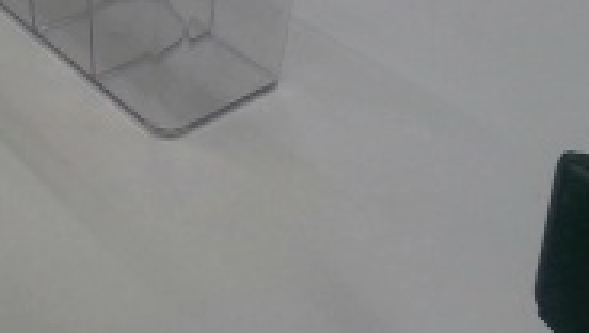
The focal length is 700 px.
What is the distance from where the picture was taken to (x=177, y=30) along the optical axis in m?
0.210

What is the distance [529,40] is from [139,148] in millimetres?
188

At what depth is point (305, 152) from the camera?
0.793ft

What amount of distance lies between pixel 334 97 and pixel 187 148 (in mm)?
66

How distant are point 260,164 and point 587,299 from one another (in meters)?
0.151

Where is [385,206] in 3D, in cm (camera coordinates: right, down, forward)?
(2.7, 1.2, 22.9)

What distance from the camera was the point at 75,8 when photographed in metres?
0.232

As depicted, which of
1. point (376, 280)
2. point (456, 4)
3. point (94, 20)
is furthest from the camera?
point (456, 4)

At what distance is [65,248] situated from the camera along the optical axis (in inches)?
7.53

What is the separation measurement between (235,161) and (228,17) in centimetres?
4.7

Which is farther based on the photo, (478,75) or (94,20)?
(478,75)

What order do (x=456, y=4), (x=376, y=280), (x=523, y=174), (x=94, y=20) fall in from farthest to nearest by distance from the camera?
1. (x=456, y=4)
2. (x=523, y=174)
3. (x=94, y=20)
4. (x=376, y=280)

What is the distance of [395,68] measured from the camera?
0.292 meters

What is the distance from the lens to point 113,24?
0.220m

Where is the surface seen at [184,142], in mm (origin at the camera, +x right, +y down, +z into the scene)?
(-38, -8, 235)

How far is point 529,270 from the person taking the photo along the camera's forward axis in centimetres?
21.9

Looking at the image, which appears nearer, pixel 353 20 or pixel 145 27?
pixel 145 27

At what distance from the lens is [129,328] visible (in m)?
0.176

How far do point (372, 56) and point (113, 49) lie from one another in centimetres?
11.5

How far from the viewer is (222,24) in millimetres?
222

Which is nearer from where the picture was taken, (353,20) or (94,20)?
(94,20)

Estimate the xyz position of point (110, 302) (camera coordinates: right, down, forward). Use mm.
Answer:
(-49, 36, 181)

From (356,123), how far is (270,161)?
0.041 meters
